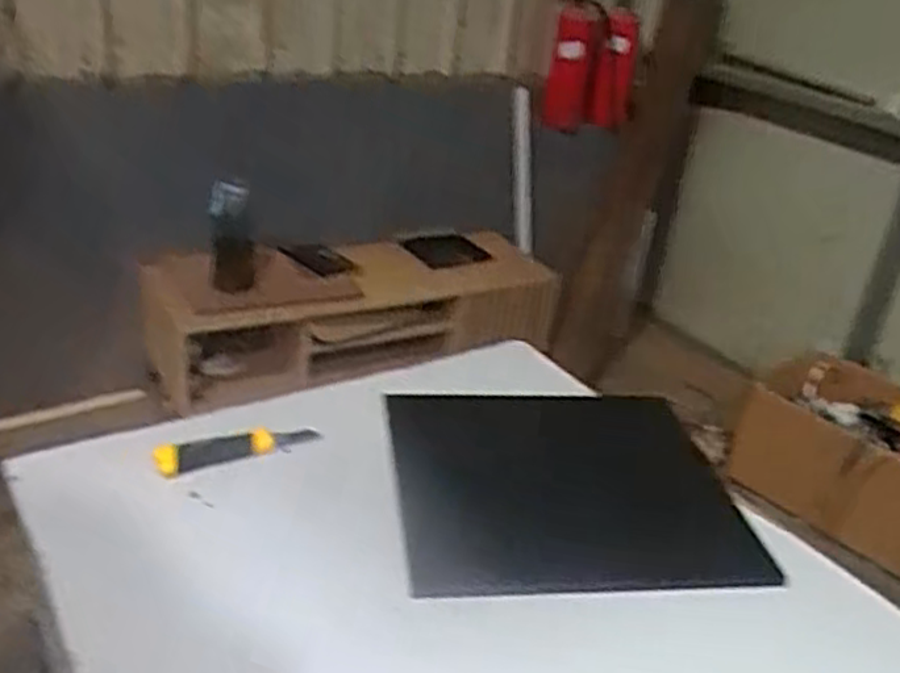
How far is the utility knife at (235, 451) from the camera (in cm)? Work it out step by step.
Edges: (154, 463), (316, 431)
True size parallel to the image plane ≈ 18.4 cm
Size in the image = sqrt((316 - 154)^2 + (463 - 431)^2) = 165 px
Focal length ≈ 860 px
Distance from the camera = focal length * true size / size in the image = 860 * 18.4 / 165 = 95.9 cm
